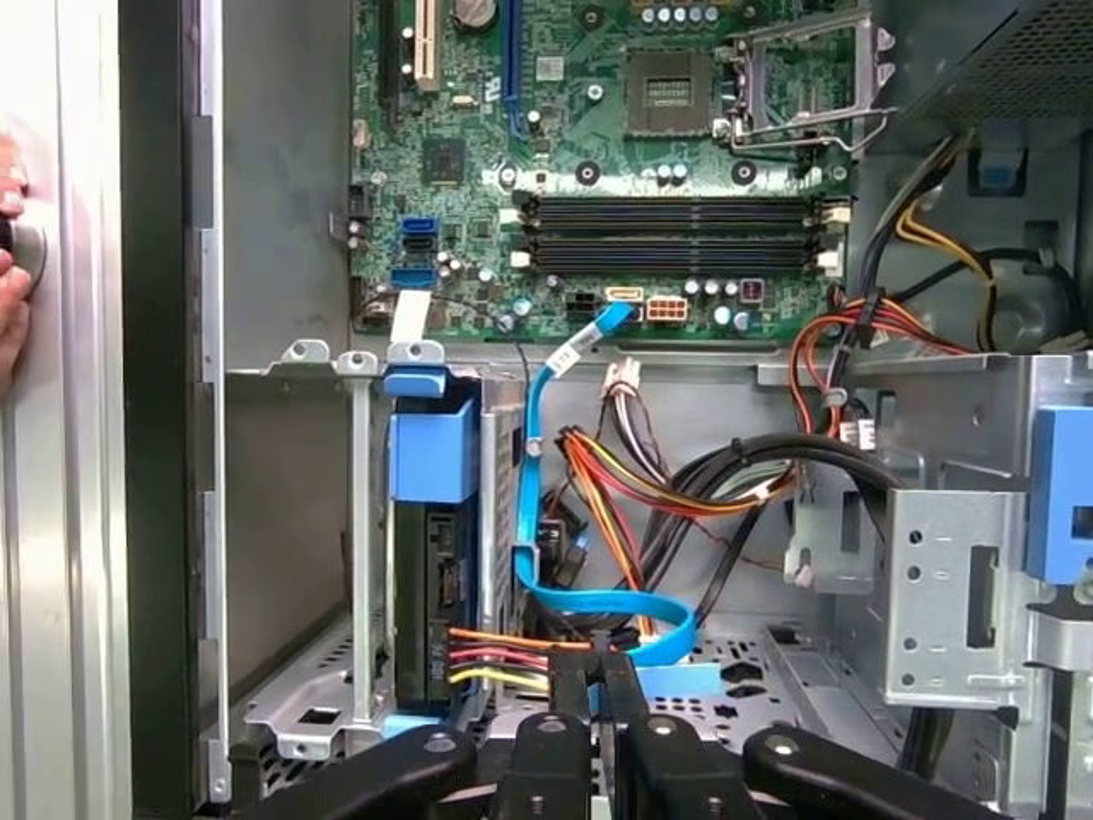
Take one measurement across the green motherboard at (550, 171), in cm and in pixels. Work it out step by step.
True span ≈ 24.1 cm
Edge pixels: (354, 171), (849, 171)
Span in pixels = 849 - 354 = 495 px
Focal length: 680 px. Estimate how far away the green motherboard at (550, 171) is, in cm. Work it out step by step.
Distance = focal length * true span / span in pixels = 680 * 24.1 / 495 = 33.1 cm
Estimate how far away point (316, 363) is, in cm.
20.3
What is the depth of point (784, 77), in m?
0.317
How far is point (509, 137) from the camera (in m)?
0.332
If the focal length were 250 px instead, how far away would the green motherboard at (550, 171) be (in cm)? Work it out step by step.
Distance = focal length * true span / span in pixels = 250 * 24.1 / 495 = 12.2 cm
